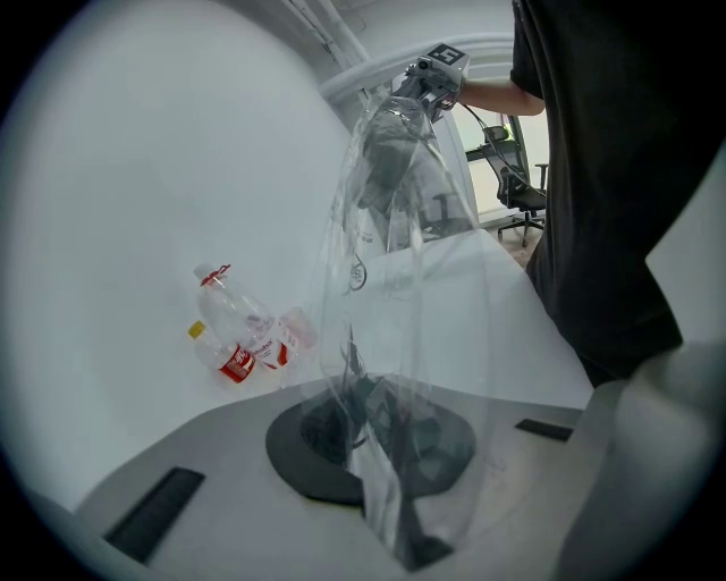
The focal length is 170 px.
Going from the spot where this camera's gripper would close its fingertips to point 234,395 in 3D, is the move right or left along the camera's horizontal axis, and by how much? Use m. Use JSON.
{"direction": "left", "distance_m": 0.251}

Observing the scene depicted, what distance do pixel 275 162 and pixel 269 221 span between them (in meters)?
0.253

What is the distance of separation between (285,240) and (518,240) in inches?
88.32

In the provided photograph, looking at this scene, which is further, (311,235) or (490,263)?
(311,235)

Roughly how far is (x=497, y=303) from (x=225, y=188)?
663 mm

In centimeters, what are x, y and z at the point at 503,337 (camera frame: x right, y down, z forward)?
(26.0, 8.9, 26.1)

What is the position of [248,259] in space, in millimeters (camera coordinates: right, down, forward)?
(-264, -71, 351)

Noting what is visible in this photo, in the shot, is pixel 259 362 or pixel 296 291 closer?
pixel 259 362

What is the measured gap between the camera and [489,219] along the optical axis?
1.886 meters

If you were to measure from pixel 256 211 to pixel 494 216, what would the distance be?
8.688ft

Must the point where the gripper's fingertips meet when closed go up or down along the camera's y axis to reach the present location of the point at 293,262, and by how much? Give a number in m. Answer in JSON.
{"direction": "up", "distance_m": 0.135}

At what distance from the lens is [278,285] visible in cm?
41.8

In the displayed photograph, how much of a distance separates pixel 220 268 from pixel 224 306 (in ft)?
0.259

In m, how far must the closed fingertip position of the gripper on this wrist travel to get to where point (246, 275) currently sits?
0.360

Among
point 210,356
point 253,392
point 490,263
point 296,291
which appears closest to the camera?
point 210,356

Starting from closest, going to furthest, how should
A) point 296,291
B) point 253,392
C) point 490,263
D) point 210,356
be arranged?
point 210,356
point 253,392
point 490,263
point 296,291

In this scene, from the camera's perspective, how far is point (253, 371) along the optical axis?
293mm

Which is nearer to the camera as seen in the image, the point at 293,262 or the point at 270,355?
the point at 270,355

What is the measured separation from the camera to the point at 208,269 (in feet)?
0.843

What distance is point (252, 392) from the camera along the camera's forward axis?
0.914 ft

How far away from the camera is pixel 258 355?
287mm

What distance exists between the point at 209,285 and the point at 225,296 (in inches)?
1.51

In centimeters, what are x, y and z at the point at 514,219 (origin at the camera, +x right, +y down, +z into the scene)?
(187.2, -87.5, 162.6)

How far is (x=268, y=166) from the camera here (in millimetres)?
440

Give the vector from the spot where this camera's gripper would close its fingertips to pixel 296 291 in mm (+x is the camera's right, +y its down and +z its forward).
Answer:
(-199, -50, 362)

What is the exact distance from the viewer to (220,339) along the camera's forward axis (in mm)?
252

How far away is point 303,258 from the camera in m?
0.525
